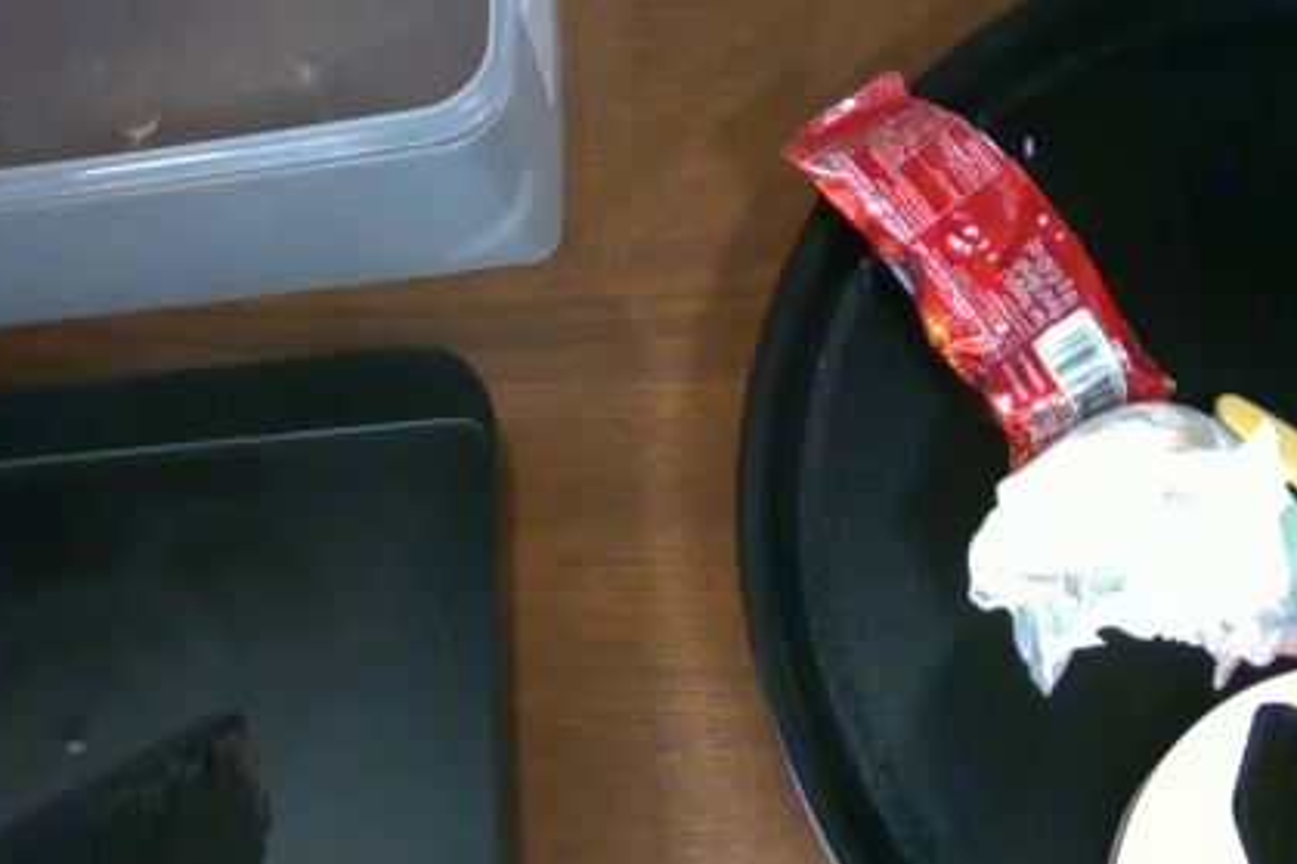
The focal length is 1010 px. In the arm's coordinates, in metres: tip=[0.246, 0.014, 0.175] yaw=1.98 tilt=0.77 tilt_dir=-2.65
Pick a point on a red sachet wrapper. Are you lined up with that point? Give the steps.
Red sachet wrapper: at (930, 190)
Going straight down, the gripper lands at: (801, 742)
Gap right in the picture ≈ 0.035 m
Gap up in the picture ≈ 0.144 m
Picture right, in the arm's axes = (cos(yaw), sin(yaw)) = (cos(1.98), sin(1.98)) = (-0.398, 0.917)
Picture up, in the arm's axes = (-sin(yaw), cos(yaw)) = (-0.917, -0.398)
Move = gap right × picture right + gap up × picture up = 0.035 × (-0.398, 0.917) + 0.144 × (-0.917, -0.398) = (-0.146, -0.025) m
New position = tip + move = (0.246, 0.014) + (-0.146, -0.025) = (0.100, -0.011) m
Length of the move = √((-0.146)² + (-0.025)²) = 0.148 m
Lined up (within 0.02 m)? 0.148 ≥ 0.02, so no
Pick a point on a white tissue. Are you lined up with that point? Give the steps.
White tissue: at (1131, 543)
Going straight down, the gripper lands at: (801, 742)
Gap right in the picture ≈ 0.082 m
Gap up in the picture ≈ 0.047 m
Picture right, in the arm's axes = (cos(yaw), sin(yaw)) = (cos(1.98), sin(1.98)) = (-0.398, 0.917)
Picture up, in the arm's axes = (-sin(yaw), cos(yaw)) = (-0.917, -0.398)
Move = gap right × picture right + gap up × picture up = 0.082 × (-0.398, 0.917) + 0.047 × (-0.917, -0.398) = (-0.076, 0.056) m
New position = tip + move = (0.246, 0.014) + (-0.076, 0.056) = (0.170, 0.070) m
Length of the move = √((-0.076)² + 0.056²) = 0.094 m
Lined up (within 0.02 m)? 0.094 ≥ 0.02, so no
